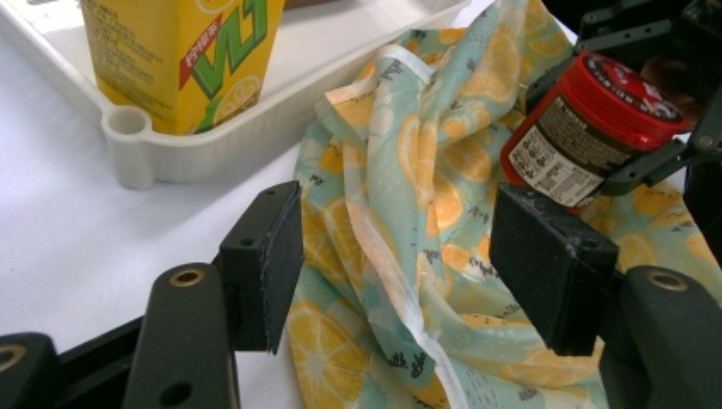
(1) Quick one: depth of point column 460, row 341? Report lengths in centimeters. A rough figure will do. Number only.
Solution: 12
(2) What's the additional depth of the can @ column 588, row 128 compared with the cloth @ column 426, row 186? Report lengths in centimeters. A rough figure will do. Number only.
Solution: 5
(3) Does the gap between the lens and point column 472, row 36 exceed 10 centimetres? Yes or no?
Solution: Yes.
(4) What is the Euclidean distance between the cloth @ column 426, row 186 and point column 671, row 387? Report lengths in centimeters. A rough figure will do. Number only.
Solution: 10
(5) Which of the two, point column 671, row 387 or point column 431, row 322, is further from the camera?
Solution: point column 431, row 322
